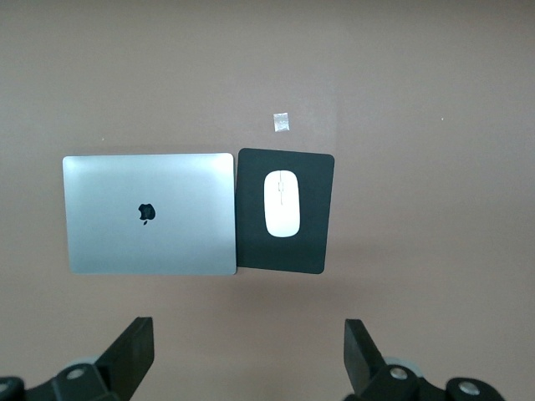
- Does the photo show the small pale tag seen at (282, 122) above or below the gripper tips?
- Above.
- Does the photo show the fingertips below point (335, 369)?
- No.
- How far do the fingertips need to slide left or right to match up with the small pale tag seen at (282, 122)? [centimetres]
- Right by 3 centimetres.
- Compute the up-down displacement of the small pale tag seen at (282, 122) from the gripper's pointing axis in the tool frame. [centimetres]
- Up by 17 centimetres.
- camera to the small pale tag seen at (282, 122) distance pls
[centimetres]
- 54 centimetres.
